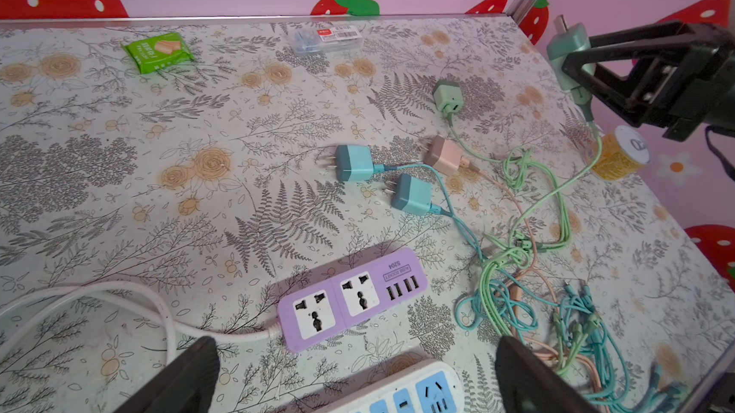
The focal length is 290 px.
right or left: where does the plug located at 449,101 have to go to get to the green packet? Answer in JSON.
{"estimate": "left"}

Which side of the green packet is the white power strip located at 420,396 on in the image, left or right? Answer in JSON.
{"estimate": "right"}

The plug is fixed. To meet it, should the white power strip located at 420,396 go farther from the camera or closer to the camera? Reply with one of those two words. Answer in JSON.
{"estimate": "farther"}

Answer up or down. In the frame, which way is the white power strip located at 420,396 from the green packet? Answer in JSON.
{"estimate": "down"}

